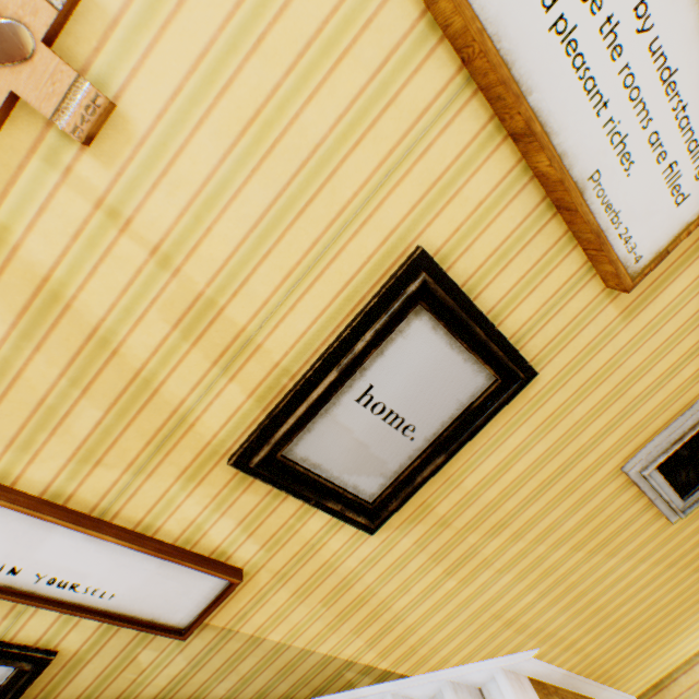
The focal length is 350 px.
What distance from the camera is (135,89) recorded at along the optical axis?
83 centimetres

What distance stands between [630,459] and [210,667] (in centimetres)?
240

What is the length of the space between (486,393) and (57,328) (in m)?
1.46

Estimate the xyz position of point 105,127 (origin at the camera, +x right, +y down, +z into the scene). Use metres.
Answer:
(-0.59, -0.54, 0.85)

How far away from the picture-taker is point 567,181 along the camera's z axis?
42.0 inches

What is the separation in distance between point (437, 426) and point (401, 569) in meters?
0.88

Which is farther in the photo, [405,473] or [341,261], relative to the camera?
[405,473]

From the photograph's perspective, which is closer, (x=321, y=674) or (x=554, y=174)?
(x=554, y=174)

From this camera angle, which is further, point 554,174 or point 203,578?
point 203,578

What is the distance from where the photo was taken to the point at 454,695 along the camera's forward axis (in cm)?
225

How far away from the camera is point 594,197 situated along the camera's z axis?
1.11 meters

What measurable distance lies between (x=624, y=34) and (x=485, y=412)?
1.21 metres

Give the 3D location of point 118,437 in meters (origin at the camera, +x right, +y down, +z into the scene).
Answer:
(-0.77, 0.29, 1.16)

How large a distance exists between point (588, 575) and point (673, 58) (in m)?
2.64

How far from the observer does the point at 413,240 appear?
1.13 meters

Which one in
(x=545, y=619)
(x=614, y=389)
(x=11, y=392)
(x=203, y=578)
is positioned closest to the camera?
(x=11, y=392)

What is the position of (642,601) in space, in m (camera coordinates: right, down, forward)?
(2.15, 1.84, 2.56)

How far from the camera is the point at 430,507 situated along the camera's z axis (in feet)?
5.38

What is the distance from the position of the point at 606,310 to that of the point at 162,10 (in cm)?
171

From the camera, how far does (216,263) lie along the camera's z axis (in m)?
1.02

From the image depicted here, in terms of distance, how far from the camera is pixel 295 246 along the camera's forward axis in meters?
1.05

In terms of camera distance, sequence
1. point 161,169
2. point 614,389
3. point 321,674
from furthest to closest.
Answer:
point 321,674
point 614,389
point 161,169

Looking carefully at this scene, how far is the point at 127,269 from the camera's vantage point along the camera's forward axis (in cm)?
97
